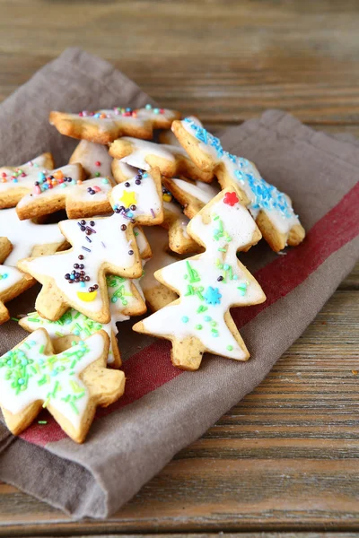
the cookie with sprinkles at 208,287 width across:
4.5 centimetres
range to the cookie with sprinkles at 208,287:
35.9 centimetres
